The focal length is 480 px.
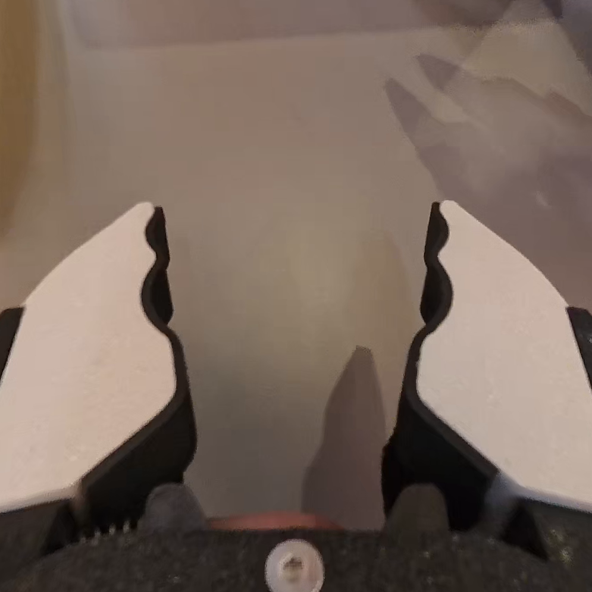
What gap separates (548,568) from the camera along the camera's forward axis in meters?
0.053

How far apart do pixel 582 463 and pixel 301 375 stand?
0.376 feet

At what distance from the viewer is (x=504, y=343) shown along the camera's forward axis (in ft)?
0.268

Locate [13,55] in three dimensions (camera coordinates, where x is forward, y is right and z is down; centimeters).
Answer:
(20.2, -12.5, -10.8)

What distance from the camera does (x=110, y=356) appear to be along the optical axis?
8.1 cm

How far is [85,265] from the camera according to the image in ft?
0.326

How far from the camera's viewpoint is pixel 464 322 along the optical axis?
86 millimetres

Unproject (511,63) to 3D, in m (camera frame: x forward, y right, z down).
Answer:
(0.255, 0.123, -0.134)

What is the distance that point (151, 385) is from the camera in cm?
7.6

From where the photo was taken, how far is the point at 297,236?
19.4cm

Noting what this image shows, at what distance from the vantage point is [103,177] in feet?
0.620

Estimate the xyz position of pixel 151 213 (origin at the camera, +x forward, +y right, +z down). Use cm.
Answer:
(11.5, -3.5, -2.1)

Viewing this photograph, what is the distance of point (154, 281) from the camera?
0.097 metres
